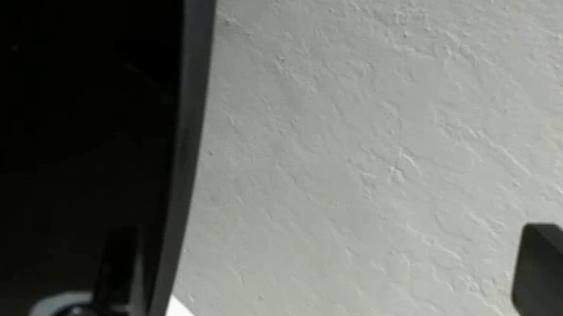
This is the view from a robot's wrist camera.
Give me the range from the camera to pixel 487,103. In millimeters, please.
438

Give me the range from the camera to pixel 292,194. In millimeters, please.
532

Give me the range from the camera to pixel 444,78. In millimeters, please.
451

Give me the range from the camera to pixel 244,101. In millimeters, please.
546

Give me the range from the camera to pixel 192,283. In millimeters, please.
605

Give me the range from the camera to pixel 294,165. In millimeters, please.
527

